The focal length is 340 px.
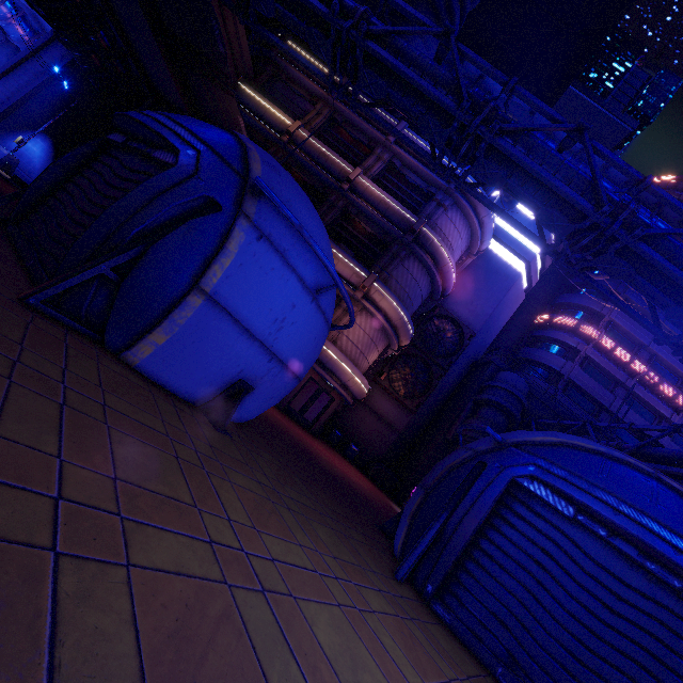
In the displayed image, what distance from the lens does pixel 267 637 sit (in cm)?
253

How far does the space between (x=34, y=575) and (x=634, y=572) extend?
838 centimetres

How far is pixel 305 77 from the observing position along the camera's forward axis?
882 inches

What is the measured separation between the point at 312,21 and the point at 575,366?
1299 inches

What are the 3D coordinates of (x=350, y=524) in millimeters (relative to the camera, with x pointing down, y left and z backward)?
(4139, -205, -7723)

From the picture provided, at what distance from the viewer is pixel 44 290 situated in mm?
4707

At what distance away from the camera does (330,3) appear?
10805 mm

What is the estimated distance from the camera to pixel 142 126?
6.22m

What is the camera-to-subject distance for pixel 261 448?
768 centimetres

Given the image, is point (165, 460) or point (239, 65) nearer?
point (165, 460)

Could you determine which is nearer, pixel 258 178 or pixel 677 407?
pixel 258 178

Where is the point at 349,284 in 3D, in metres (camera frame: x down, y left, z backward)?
(-3.34, -0.47, -20.00)

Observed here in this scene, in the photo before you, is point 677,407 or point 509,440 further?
point 677,407

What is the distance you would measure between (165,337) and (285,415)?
13688 mm

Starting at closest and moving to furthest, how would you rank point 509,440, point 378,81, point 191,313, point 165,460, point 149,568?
1. point 149,568
2. point 165,460
3. point 191,313
4. point 509,440
5. point 378,81

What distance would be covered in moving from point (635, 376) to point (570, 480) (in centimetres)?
3434

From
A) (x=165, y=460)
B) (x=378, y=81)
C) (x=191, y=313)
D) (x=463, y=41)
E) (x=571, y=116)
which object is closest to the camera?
(x=165, y=460)

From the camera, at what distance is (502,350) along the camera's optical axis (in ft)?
119

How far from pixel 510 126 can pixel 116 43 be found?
70.1 ft

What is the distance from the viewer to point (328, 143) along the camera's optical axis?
893 inches

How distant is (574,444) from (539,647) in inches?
153

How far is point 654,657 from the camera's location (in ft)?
17.8

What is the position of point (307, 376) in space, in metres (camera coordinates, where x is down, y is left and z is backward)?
(1.99, 1.93, -19.59)
